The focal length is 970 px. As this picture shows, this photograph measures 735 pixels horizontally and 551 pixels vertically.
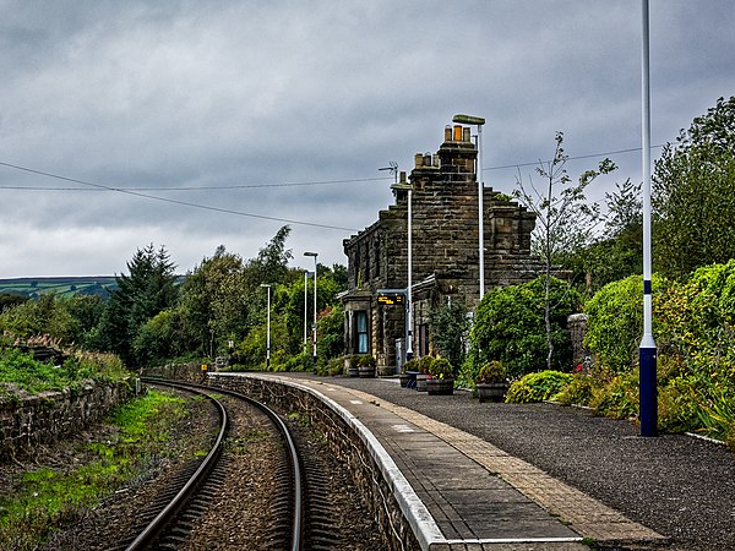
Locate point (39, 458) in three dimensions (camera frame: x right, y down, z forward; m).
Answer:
(-5.19, 2.90, 15.41)

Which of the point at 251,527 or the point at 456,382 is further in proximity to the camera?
the point at 456,382

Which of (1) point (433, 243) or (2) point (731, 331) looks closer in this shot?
(2) point (731, 331)

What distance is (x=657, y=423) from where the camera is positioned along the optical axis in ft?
42.9

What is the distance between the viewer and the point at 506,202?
4051 centimetres

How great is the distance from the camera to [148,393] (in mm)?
39988

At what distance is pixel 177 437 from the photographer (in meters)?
22.3

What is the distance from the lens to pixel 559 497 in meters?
8.11

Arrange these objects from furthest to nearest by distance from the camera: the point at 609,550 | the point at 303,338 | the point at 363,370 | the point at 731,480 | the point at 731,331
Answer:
1. the point at 303,338
2. the point at 363,370
3. the point at 731,331
4. the point at 731,480
5. the point at 609,550

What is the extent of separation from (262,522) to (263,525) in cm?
25

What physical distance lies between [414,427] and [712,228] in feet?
58.4

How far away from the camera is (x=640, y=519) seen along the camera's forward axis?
283 inches

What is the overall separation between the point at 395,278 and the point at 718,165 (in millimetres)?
14614

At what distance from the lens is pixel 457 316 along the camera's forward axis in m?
28.6

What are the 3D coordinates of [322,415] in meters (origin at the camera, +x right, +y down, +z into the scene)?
(-1.01, 3.16, 21.88)

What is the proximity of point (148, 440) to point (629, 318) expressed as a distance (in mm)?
10621

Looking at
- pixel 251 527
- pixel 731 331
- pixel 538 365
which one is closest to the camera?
pixel 251 527

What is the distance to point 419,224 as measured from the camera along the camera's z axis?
129ft

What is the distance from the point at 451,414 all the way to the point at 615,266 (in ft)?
84.2

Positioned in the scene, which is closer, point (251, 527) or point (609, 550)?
point (609, 550)

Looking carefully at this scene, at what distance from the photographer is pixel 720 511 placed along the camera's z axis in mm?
7499

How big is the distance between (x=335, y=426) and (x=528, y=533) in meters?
12.0

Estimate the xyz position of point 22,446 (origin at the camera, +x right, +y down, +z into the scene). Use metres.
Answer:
(-5.38, 2.67, 15.17)
